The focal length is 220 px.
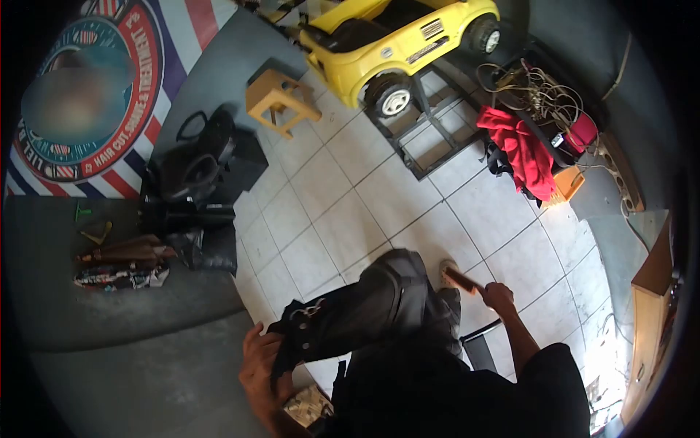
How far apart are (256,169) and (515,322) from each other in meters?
1.92

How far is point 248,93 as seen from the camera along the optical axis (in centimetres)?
124.5

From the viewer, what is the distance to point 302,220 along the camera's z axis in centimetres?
156.7

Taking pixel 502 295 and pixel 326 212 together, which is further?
pixel 326 212

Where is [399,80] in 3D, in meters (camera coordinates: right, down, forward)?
(0.151, -0.405, 0.525)

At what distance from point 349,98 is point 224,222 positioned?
5.709 ft

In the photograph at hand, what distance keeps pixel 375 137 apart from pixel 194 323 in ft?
6.33

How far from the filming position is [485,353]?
799mm

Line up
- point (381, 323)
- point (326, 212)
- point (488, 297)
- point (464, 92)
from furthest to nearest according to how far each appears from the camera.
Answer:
point (326, 212)
point (464, 92)
point (488, 297)
point (381, 323)

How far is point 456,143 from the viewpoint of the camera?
1.07m

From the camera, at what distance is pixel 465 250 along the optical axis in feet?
3.51

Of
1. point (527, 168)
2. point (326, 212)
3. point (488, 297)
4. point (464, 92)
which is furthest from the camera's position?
point (326, 212)

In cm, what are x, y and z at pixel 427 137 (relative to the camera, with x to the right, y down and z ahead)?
(46.3, -49.4, 114.3)

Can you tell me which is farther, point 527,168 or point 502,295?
point 527,168

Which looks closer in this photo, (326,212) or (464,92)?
(464,92)

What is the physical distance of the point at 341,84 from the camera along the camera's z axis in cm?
53.4

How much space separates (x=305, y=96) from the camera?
1.51 metres

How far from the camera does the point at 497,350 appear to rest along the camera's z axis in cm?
76.7

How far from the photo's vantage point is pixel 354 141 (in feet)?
4.49

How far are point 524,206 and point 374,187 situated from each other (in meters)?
0.88

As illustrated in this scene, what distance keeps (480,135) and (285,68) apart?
4.612 feet

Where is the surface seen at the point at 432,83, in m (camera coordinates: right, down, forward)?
(0.527, -0.852, 1.089)

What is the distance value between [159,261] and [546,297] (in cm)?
270.6
